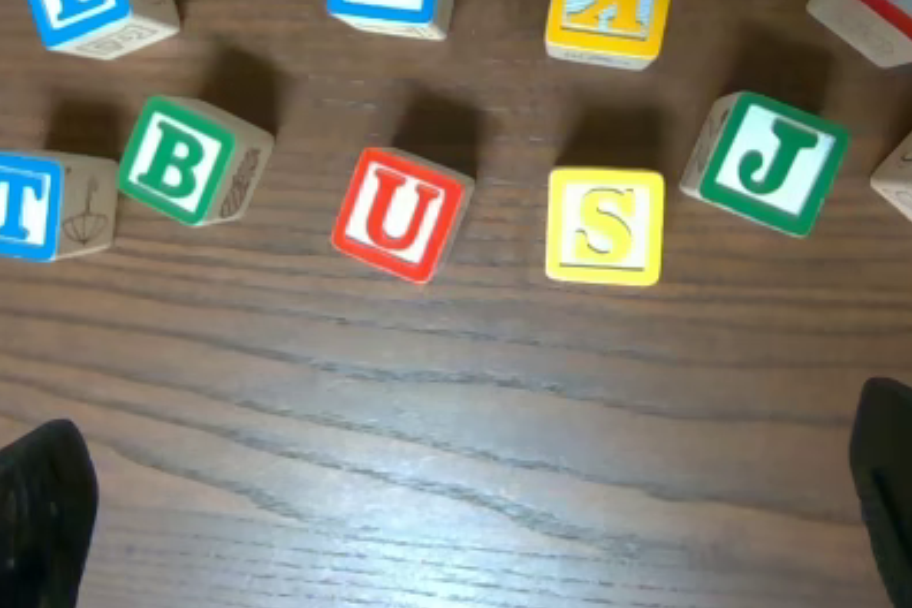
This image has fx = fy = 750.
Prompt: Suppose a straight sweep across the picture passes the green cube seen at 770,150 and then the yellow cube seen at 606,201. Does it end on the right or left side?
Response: left

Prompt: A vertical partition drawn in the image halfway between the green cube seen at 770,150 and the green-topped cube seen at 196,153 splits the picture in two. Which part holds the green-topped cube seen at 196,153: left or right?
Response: left

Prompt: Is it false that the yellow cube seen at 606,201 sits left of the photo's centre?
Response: yes

